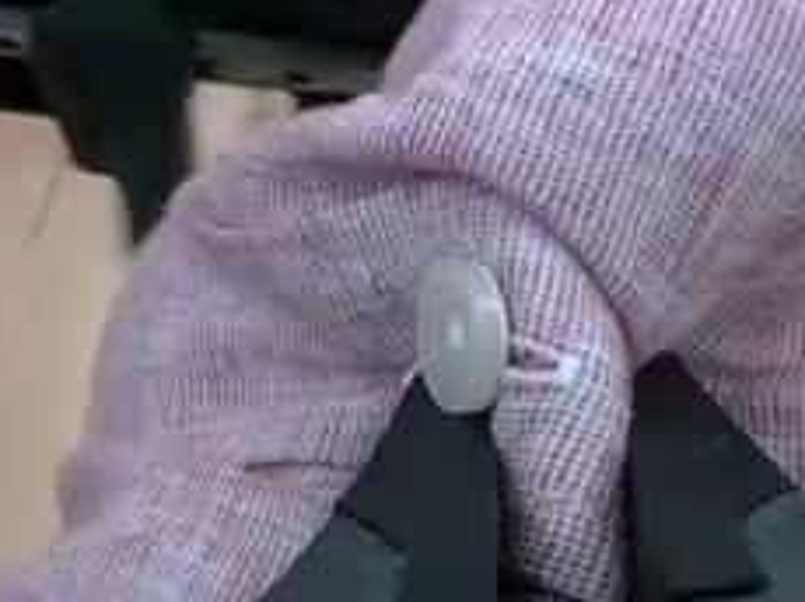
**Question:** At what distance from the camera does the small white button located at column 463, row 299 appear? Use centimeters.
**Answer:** 9.2 cm.

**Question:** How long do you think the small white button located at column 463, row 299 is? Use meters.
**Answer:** 0.012 m.

